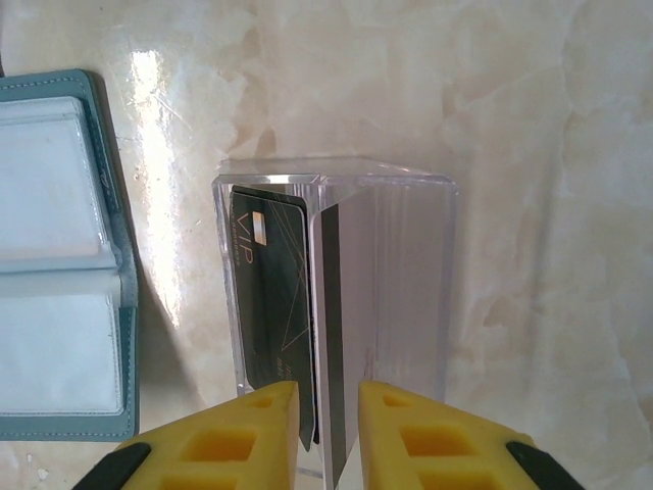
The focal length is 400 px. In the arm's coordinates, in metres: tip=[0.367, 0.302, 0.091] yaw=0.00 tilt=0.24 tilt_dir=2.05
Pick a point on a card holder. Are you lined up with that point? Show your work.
Card holder: pixel (68, 291)
Where the gripper would land: (340, 334)
Offset right in the image ≈ -0.120 m
Offset up in the image ≈ -0.002 m
Image right, in the arm's axes = (cos(yaw), sin(yaw)) = (cos(0.00), sin(0.00)) = (1.000, 0.000)
Image up, in the arm's axes = (-sin(yaw), cos(yaw)) = (0.000, 1.000)
Move = offset right · image right + offset up · image up = -0.120 · (1.000, 0.000) + (-0.002) · (0.000, 1.000) = (-0.120, -0.002) m
Goal = tip + move = (0.367, 0.302) + (-0.120, -0.002) = (0.247, 0.300) m
Length of the move = √((-0.120)² + (-0.002)²) = 0.120 m
Lined up (within 0.02 m)? 0.120 ≥ 0.02, so no
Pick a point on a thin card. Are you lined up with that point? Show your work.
Thin card: pixel (268, 227)
Where the gripper would land: (340, 334)
Offset right in the image ≈ -0.024 m
Offset up in the image ≈ 0.032 m
Image right, in the arm's axes = (cos(yaw), sin(yaw)) = (cos(0.00), sin(0.00)) = (1.000, 0.000)
Image up, in the arm's axes = (-sin(yaw), cos(yaw)) = (0.000, 1.000)
Move = offset right · image right + offset up · image up = -0.024 · (1.000, 0.000) + 0.032 · (0.000, 1.000) = (-0.024, 0.032) m
Goal = tip + move = (0.367, 0.302) + (-0.024, 0.032) = (0.343, 0.334) m
Length of the move = √((-0.024)² + 0.032²) = 0.040 m
Lined up (within 0.02 m)? 0.040 ≥ 0.02, so no
